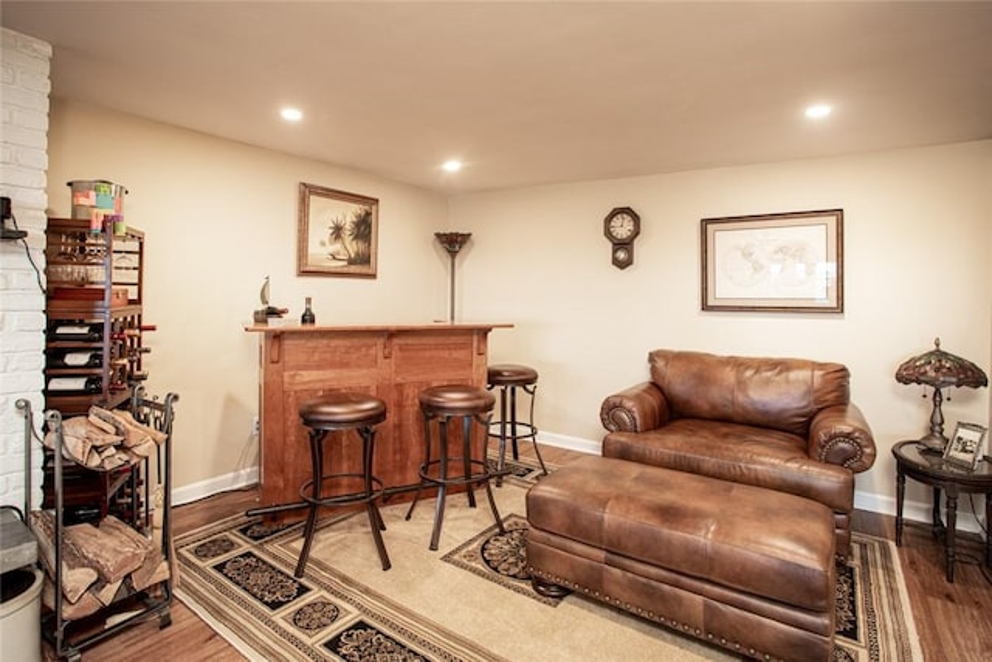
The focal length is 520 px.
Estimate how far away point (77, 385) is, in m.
2.293
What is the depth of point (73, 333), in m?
2.328
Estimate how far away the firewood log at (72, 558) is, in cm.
191.6
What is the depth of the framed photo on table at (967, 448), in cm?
278.5
